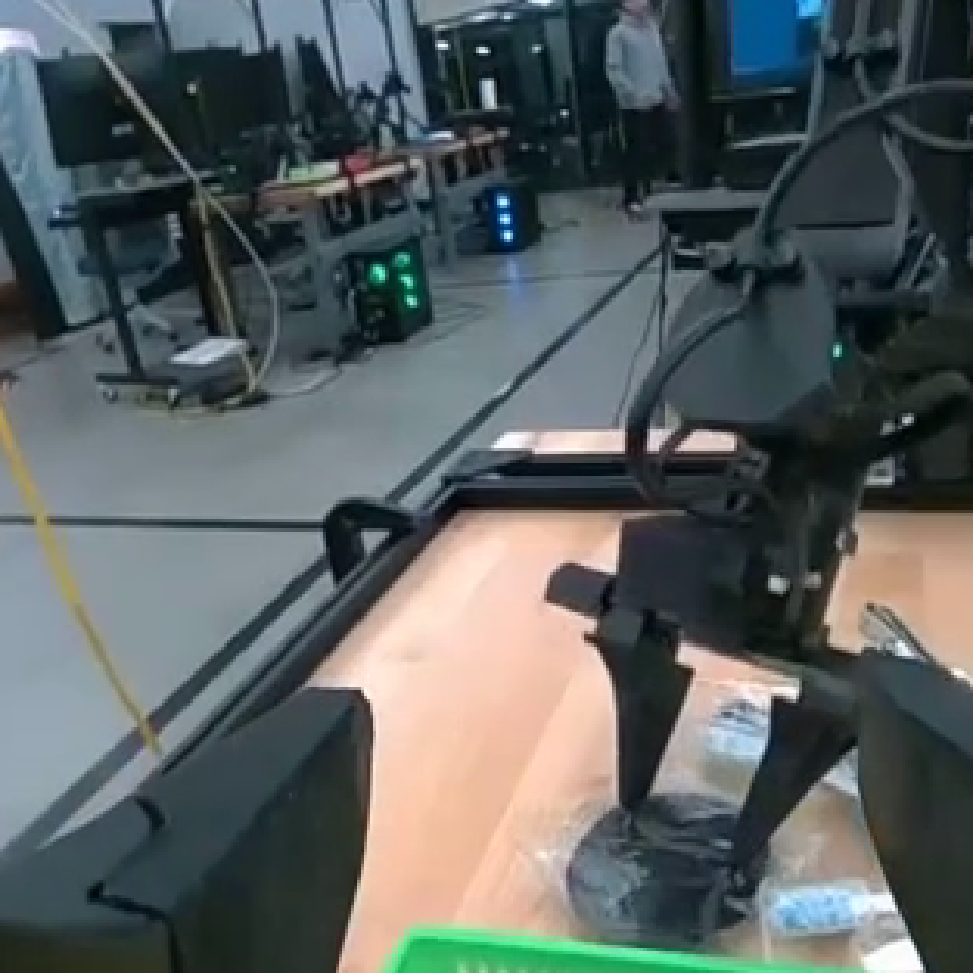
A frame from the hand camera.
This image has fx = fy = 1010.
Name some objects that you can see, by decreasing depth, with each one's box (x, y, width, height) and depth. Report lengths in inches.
- black computer tower: [476, 180, 68, 72], 238.6 in
- black computer tower: [348, 239, 87, 106], 200.9 in
- computer monitor: [171, 47, 115, 105], 193.1 in
- computer monitor: [37, 47, 165, 121], 167.2 in

